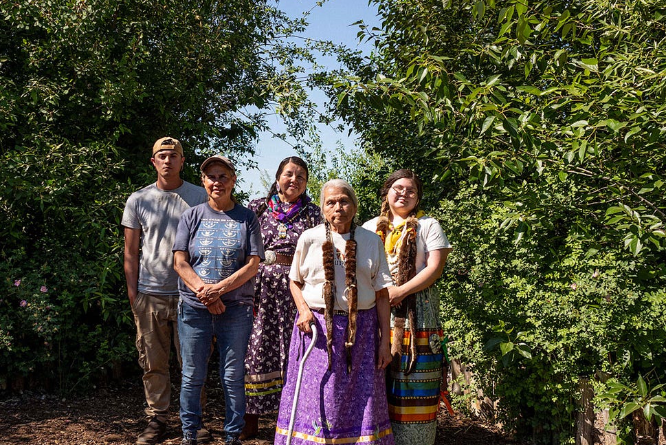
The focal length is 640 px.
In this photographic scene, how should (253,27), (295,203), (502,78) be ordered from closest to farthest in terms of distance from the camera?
1. (295,203)
2. (502,78)
3. (253,27)

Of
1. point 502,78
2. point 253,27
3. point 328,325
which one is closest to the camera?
point 328,325

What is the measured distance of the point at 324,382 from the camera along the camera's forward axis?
3464mm

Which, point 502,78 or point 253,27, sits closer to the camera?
point 502,78

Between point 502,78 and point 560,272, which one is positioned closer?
point 560,272

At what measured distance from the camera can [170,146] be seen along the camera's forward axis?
3.98 meters

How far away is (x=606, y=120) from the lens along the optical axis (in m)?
3.31

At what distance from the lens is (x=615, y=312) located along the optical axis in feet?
12.2

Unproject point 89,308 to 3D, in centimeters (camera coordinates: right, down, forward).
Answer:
(-203, 72, 521)

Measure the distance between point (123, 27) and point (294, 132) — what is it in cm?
285

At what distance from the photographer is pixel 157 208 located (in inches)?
157

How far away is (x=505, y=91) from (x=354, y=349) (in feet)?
6.82

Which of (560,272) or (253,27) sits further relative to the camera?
(253,27)

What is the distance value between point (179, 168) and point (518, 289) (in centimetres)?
234

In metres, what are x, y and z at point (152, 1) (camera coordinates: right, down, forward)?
(-1.56, -1.91, 5.37)

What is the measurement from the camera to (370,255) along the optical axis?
3488 mm

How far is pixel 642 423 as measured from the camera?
3.73m

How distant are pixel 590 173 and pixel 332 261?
151 cm

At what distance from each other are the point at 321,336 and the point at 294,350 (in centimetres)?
22

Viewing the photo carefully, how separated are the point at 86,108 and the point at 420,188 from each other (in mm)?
3172

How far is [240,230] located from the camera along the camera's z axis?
367 centimetres

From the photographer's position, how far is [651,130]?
10.7 ft

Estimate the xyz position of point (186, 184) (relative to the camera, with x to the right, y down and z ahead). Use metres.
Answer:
(-0.96, -0.25, 4.11)
